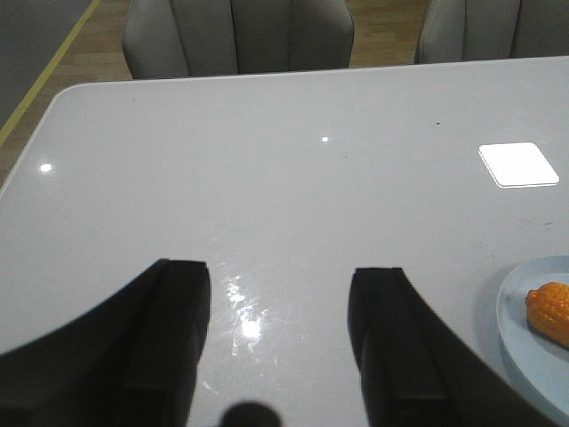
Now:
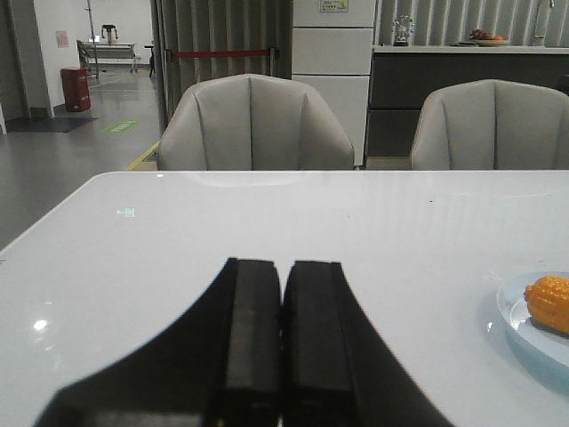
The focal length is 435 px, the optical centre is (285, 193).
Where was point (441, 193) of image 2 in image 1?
[450, 107]
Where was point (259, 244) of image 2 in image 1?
[249, 208]
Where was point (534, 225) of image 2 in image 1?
[548, 161]
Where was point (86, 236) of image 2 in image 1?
[62, 201]
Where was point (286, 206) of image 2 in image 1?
[277, 141]
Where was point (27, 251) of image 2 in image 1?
[2, 230]
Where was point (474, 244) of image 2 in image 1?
[479, 197]
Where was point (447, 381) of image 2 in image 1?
hidden
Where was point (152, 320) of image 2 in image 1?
hidden
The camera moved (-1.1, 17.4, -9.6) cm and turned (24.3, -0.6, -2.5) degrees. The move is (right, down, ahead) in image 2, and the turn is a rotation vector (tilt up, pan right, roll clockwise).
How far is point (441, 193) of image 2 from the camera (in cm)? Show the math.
In image 1: (450, 107)
Lens distortion: small
Corrected for the turn = (450, 107) rotated by (-24.3, 0.6, 2.5) degrees = (457, 302)
Disparity in y = 302 - 193 = 109 px
Pixels from centre = 302 - 193 = 109 px
Depth = (focal length · move down - pixels from centre · move ahead) / disparity = (435 · 17.4 - 109 · (-9.6)) / 109 = (7569 - (-1046.4)) / 109 = 8615.4 / 109 = 79.0 cm
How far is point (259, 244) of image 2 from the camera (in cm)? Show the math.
In image 1: (249, 208)
Lens distortion: small
Corrected for the turn = (249, 208) rotated by (-24.3, 0.6, 2.5) degrees = (245, 406)
Disparity in y = 406 - 244 = 162 px
Pixels from centre = 406 - 193 = 213 px
Depth = (focal length · move down - pixels from centre · move ahead) / disparity = (435 · 17.4 - 213 · (-9.6)) / 162 = (7569 - (-2044.8)) / 162 = 9613.8 / 162 = 59.3 cm
